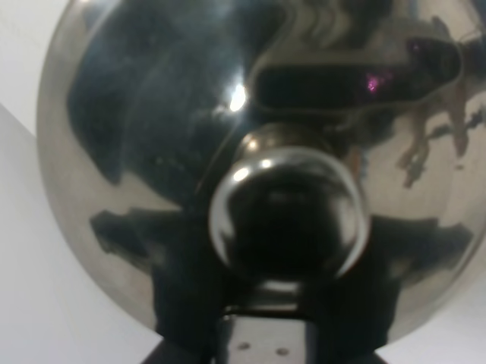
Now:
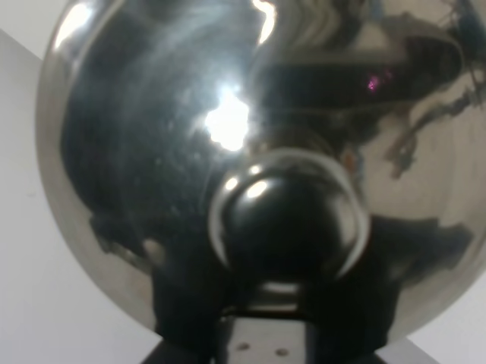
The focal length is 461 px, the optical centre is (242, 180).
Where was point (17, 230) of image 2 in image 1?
out of view
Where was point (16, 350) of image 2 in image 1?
out of view
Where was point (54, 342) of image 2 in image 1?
out of view
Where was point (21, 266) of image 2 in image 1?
out of view
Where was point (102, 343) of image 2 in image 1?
out of view
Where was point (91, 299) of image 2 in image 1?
out of view
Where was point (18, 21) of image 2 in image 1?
out of view
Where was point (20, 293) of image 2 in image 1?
out of view
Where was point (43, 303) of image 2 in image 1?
out of view
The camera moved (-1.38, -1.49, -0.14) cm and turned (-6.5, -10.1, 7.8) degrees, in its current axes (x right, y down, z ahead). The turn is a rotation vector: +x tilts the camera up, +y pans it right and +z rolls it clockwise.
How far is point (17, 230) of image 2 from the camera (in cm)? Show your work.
In image 1: out of view, so can't triangulate
Estimated depth ~ 34.1 cm
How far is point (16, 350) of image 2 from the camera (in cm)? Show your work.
In image 1: out of view, so can't triangulate
Estimated depth ~ 31.0 cm
